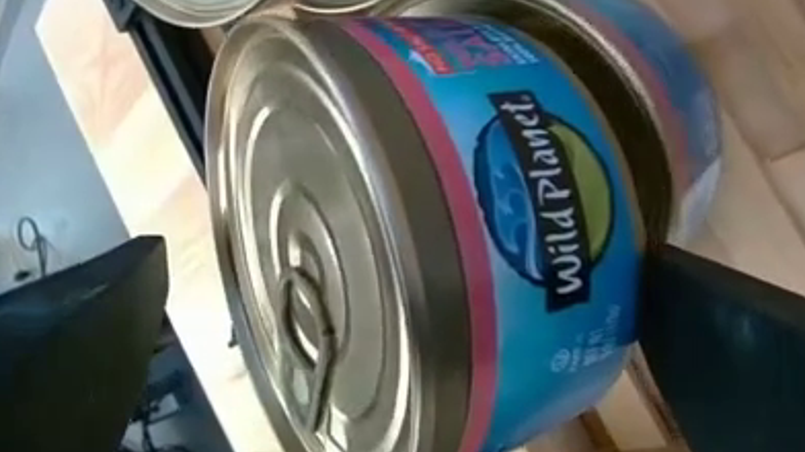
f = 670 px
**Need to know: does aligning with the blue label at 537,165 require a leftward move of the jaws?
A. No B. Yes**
A. No

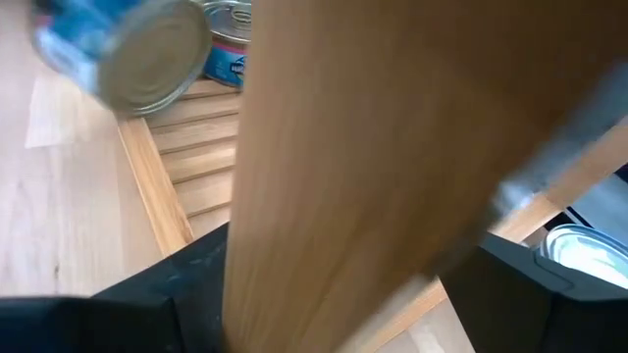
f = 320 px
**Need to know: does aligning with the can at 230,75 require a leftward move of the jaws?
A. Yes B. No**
A. Yes

